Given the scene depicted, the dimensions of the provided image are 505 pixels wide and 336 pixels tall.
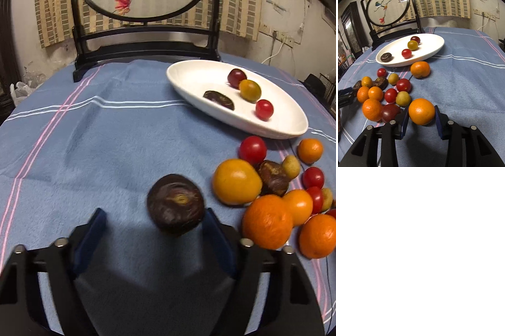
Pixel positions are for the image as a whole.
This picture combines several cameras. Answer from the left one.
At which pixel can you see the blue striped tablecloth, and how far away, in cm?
(78,155), 14.7 cm

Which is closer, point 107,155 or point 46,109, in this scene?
point 107,155

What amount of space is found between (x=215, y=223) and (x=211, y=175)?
0.189 feet

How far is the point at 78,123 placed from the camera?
0.177 m

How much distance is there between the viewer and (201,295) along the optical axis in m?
0.083

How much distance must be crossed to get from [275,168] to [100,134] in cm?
19.1

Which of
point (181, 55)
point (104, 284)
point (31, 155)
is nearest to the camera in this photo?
point (104, 284)

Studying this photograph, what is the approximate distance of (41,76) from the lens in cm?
82.4

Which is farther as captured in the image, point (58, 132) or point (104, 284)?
point (58, 132)

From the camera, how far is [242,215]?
0.121 meters

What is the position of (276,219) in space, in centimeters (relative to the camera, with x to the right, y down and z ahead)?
(7.4, 3.4, 8.5)

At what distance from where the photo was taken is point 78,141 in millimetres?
158

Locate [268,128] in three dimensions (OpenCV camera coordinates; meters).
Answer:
(0.108, -0.041, 0.141)

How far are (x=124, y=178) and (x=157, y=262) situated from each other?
0.075 metres

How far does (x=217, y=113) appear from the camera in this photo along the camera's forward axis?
0.530 ft

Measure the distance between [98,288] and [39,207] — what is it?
92 mm

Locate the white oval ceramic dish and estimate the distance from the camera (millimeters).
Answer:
(233, 116), 149 millimeters

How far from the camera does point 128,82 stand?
10.05 inches

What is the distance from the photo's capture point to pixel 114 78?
26.0 cm
